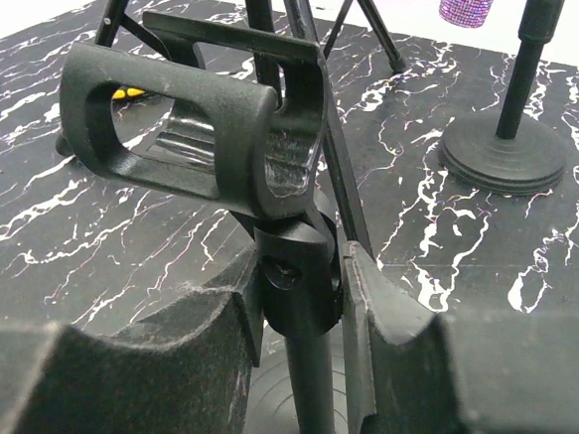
[request] If the purple glitter microphone were removed, would the number of items to the right of the gripper, from the camera's view, go down?
[reply] Yes.
[request] Suppose a robot must pull the purple glitter microphone, not push it, so it ends up further off-centre in the image. Which side of the purple glitter microphone should the gripper hold, right or left?
[reply] Right.
